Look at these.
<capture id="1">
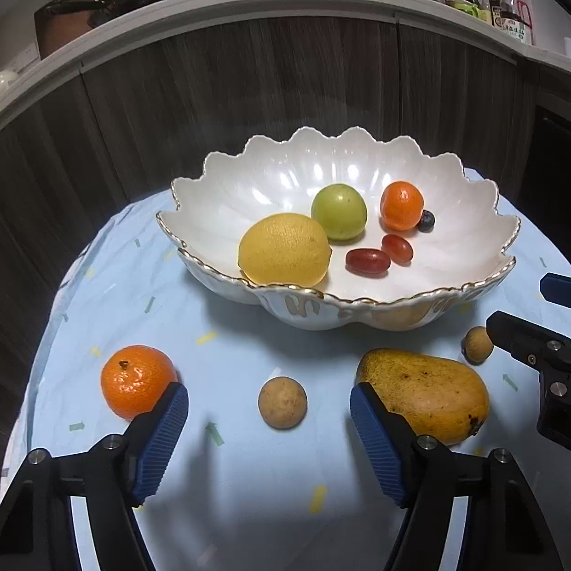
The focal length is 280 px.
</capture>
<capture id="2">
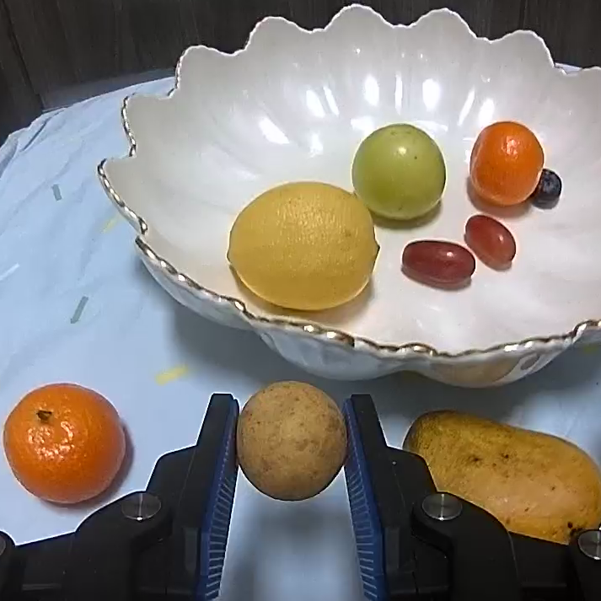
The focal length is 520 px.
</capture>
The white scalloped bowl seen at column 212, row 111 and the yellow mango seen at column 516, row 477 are 25 centimetres apart.
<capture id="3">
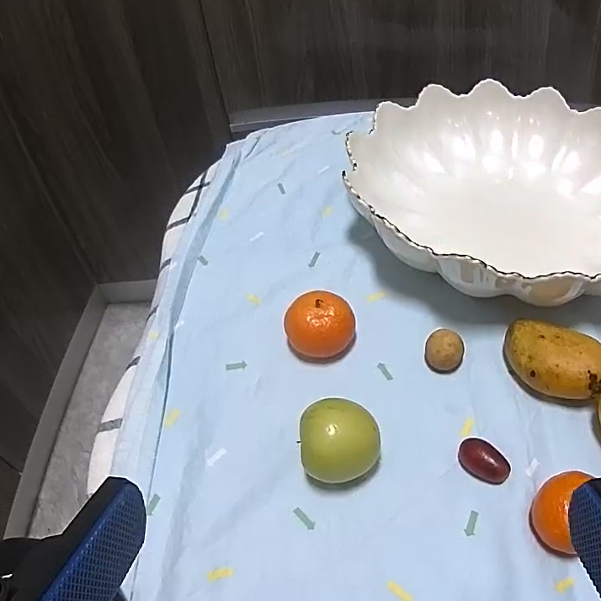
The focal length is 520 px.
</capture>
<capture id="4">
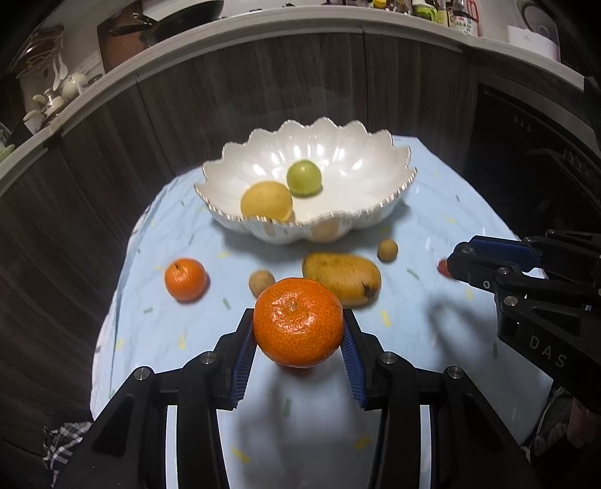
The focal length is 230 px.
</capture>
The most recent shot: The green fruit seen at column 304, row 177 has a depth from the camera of 29 centimetres.
